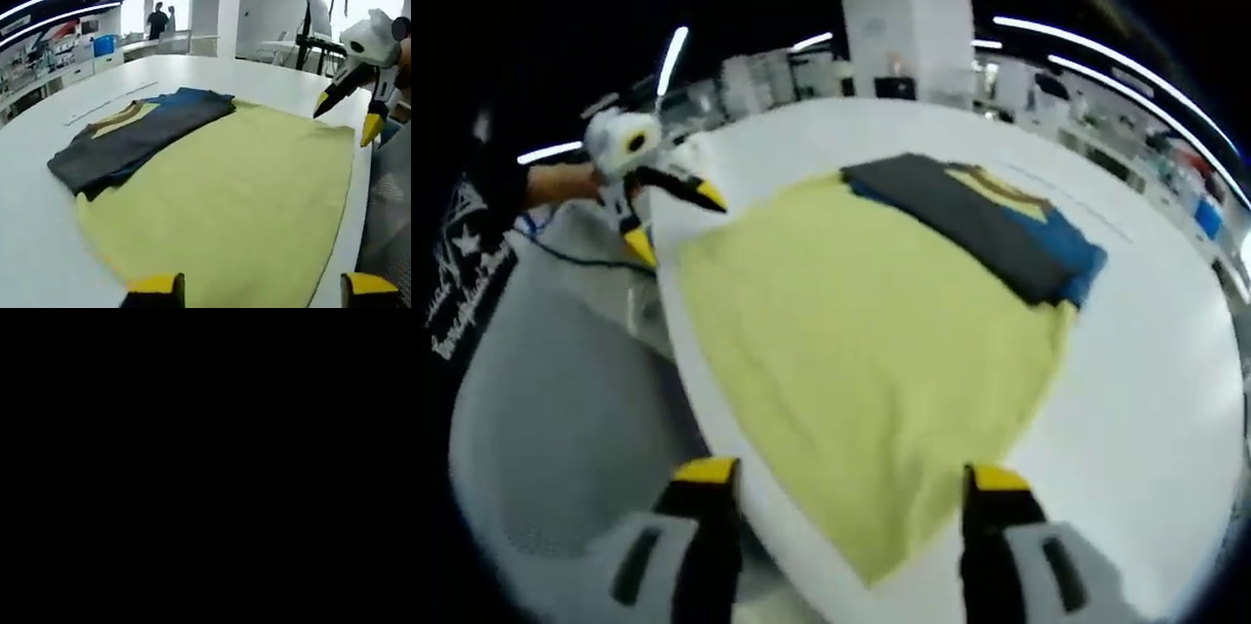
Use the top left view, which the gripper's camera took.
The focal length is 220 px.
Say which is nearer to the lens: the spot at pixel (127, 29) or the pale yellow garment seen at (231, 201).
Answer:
the pale yellow garment seen at (231, 201)
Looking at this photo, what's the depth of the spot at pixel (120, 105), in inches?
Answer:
about 18.9 inches
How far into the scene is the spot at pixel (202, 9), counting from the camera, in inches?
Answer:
about 154.0 inches
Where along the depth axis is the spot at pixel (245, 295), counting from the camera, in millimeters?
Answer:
about 128 millimeters
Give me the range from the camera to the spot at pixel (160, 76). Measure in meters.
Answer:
about 0.692 meters
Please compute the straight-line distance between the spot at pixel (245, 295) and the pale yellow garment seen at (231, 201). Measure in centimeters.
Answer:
about 9.6 centimeters
